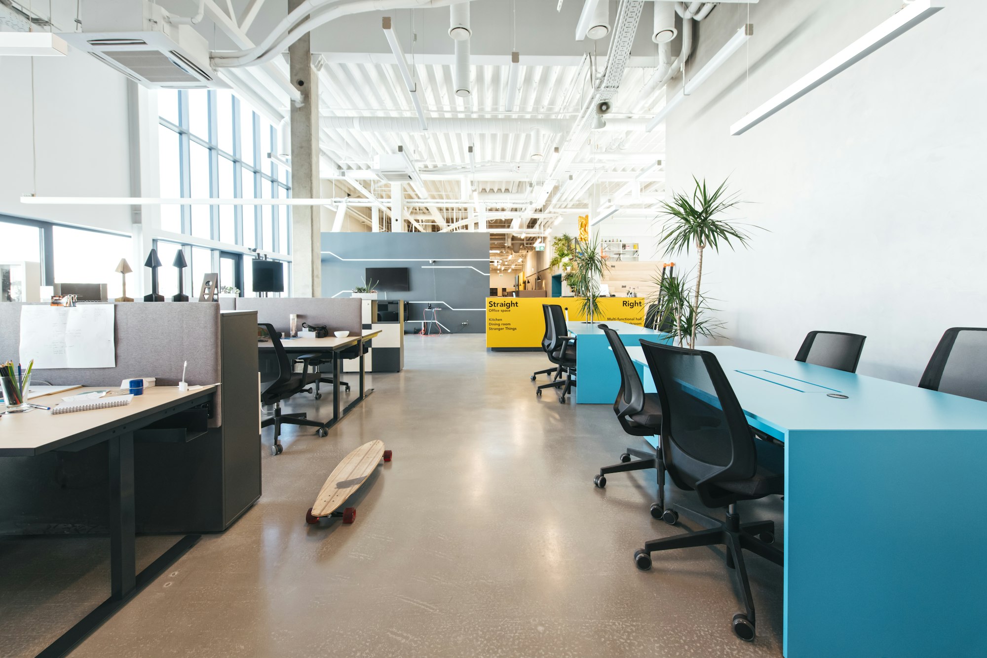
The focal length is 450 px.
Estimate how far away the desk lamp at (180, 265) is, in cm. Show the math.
Opposite edges: (180, 248), (180, 302)
Physical span ≈ 34.7 cm
Span in the image = 302 - 248 = 54 px
Depth = focal length · physical span / span in the image = 450 · 34.7 / 54 = 289.2 cm
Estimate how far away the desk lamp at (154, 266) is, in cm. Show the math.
Opposite edges: (154, 248), (154, 302)
Physical span ≈ 31.1 cm
Span in the image = 302 - 248 = 54 px
Depth = focal length · physical span / span in the image = 450 · 31.1 / 54 = 259.2 cm
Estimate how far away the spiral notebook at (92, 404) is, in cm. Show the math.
Opposite edges: (52, 409), (132, 399)
Physical span ≈ 30.4 cm
Span in the image = √((132 - 52)² + (409 - 399)²) = 81 px
Depth = focal length · physical span / span in the image = 450 · 30.4 / 81 = 168.9 cm
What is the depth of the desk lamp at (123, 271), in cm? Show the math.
Opposite edges: (124, 258), (124, 302)
Physical span ≈ 25.2 cm
Span in the image = 302 - 258 = 44 px
Depth = focal length · physical span / span in the image = 450 · 25.2 / 44 = 257.7 cm
